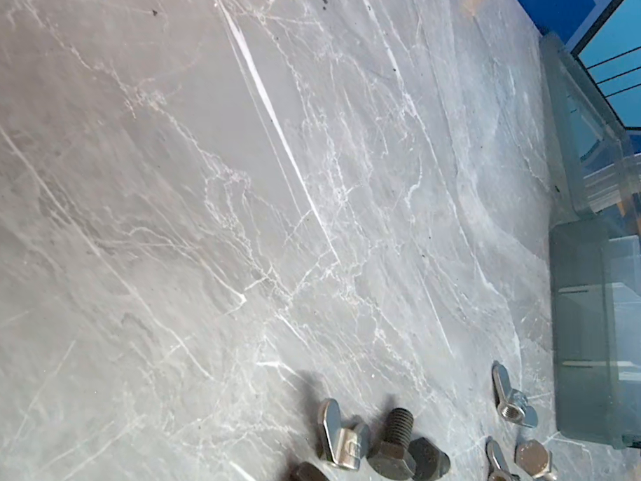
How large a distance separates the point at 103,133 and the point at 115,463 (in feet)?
0.376

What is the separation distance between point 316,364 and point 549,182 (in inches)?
15.31

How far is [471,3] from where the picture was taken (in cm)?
44.0

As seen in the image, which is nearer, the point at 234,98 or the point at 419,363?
the point at 234,98

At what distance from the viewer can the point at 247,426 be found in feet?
0.663

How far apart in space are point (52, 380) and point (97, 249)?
0.045 m

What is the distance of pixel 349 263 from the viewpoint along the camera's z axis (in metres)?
0.269

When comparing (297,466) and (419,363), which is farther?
(419,363)

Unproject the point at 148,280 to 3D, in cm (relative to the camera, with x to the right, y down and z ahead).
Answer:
(-6.9, 1.5, 17.9)

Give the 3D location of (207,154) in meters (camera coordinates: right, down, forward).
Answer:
(-0.051, -0.035, 0.209)

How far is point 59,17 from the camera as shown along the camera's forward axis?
0.170 m

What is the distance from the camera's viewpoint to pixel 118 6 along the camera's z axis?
0.617 feet

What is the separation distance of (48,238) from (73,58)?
6.5cm

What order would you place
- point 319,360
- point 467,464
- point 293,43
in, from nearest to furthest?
point 319,360
point 293,43
point 467,464

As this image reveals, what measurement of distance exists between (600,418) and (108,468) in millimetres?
426

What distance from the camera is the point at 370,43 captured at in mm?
317

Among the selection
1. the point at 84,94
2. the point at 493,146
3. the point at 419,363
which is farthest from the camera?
the point at 493,146

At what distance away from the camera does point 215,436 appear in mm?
190

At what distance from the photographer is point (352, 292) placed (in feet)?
0.876

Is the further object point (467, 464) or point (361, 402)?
point (467, 464)

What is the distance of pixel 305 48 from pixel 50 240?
172 mm

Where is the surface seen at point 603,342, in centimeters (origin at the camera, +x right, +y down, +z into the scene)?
(24.9, 8.7, 44.3)

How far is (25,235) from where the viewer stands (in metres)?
0.149
